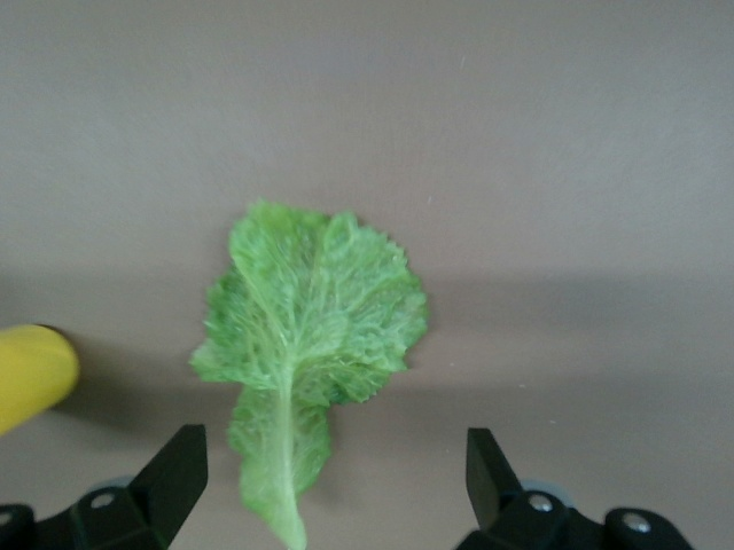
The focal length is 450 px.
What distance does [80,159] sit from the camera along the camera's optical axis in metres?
0.233

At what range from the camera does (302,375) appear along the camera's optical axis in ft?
0.761

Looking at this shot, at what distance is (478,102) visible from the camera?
0.233m

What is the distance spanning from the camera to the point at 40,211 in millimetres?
236

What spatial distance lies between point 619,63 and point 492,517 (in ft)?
0.766

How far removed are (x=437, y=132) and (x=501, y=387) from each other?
0.483ft

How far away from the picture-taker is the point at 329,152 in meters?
0.235

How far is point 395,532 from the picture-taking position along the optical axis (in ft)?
0.869

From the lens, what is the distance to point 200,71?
22.8cm

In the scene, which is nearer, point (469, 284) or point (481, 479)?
point (481, 479)

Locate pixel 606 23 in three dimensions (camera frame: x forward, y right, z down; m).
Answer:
(0.229, 0.123, -0.133)

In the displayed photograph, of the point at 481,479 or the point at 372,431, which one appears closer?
the point at 481,479

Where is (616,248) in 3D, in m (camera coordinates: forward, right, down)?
(0.245, 0.137, -0.016)

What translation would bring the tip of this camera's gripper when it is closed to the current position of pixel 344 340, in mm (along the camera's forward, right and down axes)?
(64, -2, -27)

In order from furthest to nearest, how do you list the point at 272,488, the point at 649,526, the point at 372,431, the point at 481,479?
the point at 372,431 > the point at 272,488 > the point at 481,479 > the point at 649,526

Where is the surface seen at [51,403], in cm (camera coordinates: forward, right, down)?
(23.3, -16.9, 6.7)

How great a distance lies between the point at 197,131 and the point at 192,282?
0.265 feet

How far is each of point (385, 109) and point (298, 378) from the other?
0.487 ft

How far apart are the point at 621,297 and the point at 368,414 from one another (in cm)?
15.8

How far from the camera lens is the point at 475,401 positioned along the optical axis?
255 mm

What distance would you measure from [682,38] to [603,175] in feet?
0.263

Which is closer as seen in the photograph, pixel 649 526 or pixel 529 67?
pixel 649 526

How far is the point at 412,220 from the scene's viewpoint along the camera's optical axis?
24.1 cm

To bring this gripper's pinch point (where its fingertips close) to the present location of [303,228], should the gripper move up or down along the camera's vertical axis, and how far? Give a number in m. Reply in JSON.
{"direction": "up", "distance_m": 0.085}

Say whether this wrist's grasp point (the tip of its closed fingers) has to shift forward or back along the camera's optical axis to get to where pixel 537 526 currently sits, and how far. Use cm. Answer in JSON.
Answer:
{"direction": "back", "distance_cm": 6.7}

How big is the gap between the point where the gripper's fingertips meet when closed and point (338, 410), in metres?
0.092

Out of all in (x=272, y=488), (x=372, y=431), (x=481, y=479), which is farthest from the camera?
(x=372, y=431)
